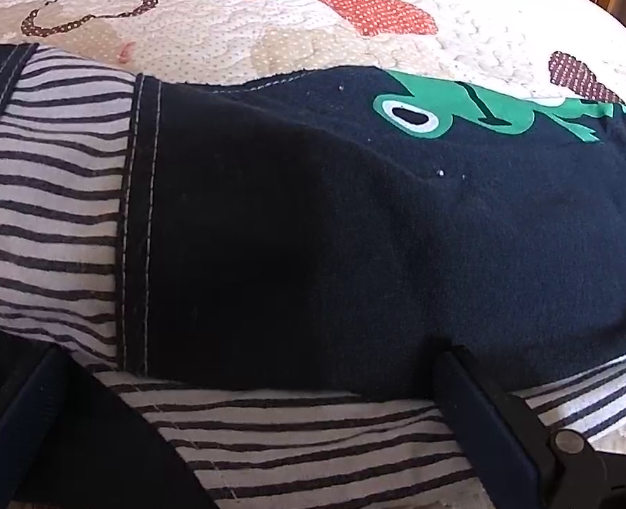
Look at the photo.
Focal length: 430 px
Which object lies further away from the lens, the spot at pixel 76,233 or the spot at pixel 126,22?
spot at pixel 126,22
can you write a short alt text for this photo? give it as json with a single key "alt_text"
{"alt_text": "a dark navy garment with striped sections and a green cartoon animal print, lying on a patterned quilt with black gripper fingers at the bottom"}
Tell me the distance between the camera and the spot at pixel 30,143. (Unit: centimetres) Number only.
8.8
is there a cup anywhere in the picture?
no, there's no cup in view.
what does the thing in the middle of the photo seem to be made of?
it seems to be made of soft fabric, maybe cotton.
